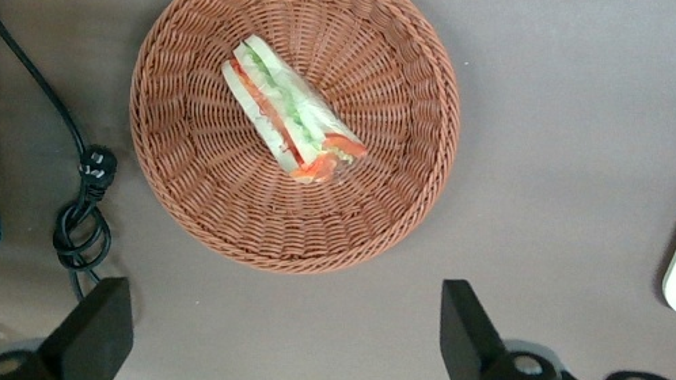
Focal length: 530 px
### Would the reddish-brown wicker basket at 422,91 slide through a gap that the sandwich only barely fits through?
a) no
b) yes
a) no

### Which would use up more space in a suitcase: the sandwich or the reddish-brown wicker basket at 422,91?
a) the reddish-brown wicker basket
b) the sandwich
a) the reddish-brown wicker basket

